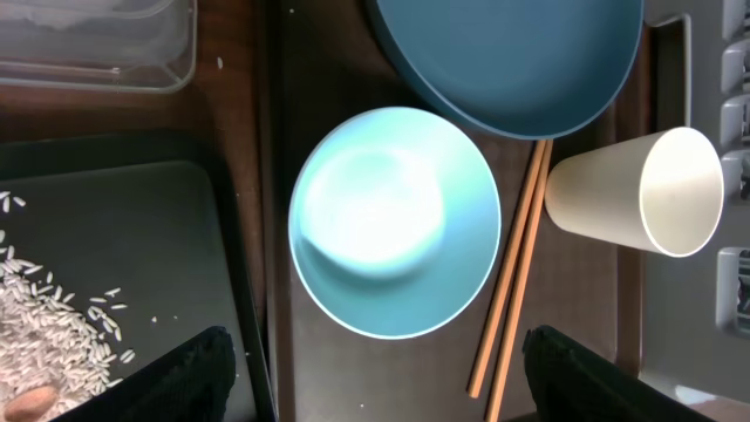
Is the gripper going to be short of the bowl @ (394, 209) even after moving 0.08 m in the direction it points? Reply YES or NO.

YES

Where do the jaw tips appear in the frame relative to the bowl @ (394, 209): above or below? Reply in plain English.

In the frame, the jaw tips are below the bowl @ (394, 209).

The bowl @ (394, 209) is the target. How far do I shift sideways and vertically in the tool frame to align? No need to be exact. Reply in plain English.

It's 0.01 m right and 0.03 m down in the gripper's frame.

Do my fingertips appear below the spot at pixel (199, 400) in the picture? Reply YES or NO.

NO.

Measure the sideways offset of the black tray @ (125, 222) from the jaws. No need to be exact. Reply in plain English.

0.13 m left.

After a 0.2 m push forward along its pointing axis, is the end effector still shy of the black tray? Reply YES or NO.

NO

